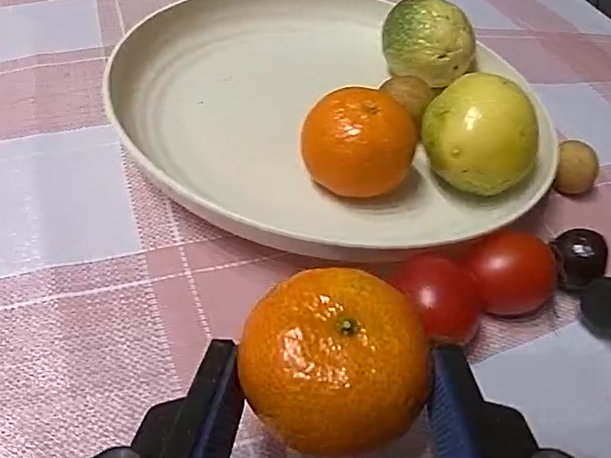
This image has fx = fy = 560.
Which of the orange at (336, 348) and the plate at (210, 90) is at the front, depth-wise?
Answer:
The orange
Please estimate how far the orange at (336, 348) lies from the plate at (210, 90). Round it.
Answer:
7 inches
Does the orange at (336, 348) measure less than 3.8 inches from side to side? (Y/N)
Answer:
Y
